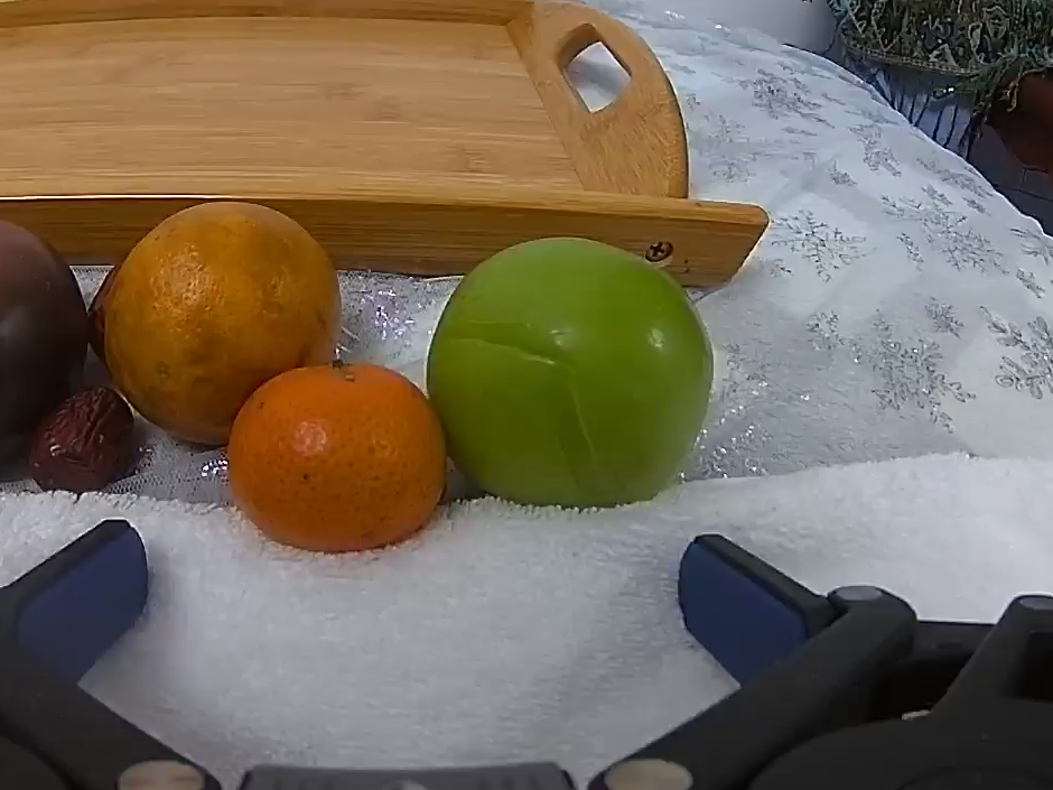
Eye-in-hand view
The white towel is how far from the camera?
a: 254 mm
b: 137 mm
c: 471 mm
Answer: b
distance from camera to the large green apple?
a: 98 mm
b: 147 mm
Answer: b
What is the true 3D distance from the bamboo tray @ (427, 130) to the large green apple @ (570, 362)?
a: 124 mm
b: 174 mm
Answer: b
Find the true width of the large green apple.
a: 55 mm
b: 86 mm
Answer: a
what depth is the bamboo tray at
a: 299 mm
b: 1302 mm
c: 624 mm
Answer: a
